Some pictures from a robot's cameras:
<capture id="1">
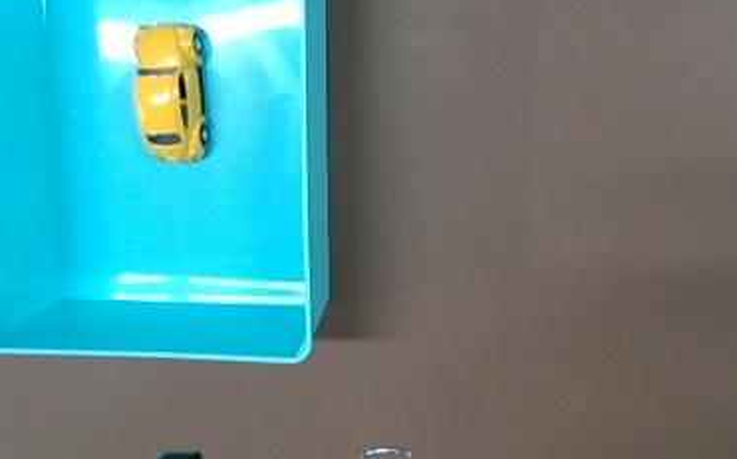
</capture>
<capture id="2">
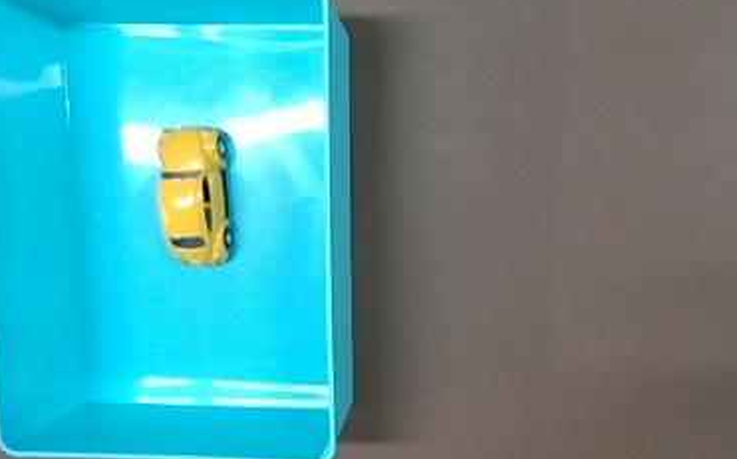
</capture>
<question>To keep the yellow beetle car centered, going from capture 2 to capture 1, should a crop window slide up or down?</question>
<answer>up</answer>
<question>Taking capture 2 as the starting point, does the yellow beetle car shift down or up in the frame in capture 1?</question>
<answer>up</answer>
